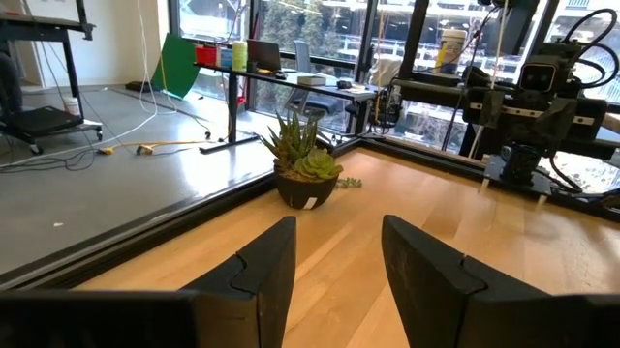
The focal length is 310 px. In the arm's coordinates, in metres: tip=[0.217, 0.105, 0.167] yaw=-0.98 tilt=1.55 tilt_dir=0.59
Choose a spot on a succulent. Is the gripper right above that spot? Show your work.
Succulent: pixel (317, 167)
Spot straight below the gripper: below the image
Offset right in the image ≈ 0.008 m
Offset up in the image ≈ 0.345 m
Image right, in the arm's axes = (cos(yaw), sin(yaw)) = (cos(-0.98), sin(-0.98)) = (0.557, -0.830)
Image up, in the arm's axes = (-sin(yaw), cos(yaw)) = (0.830, 0.557)
Move = offset right × image right + offset up × image up = 0.008 × (0.557, -0.830) + 0.345 × (0.830, 0.557) = (0.291, 0.186) m
New position = tip + move = (0.217, 0.105) + (0.291, 0.186) = (0.508, 0.291) m
Distance to move = √(0.291² + 0.186²) = 0.345 m
Lined up (within 0.02 m)? 0.345 ≥ 0.02, so no
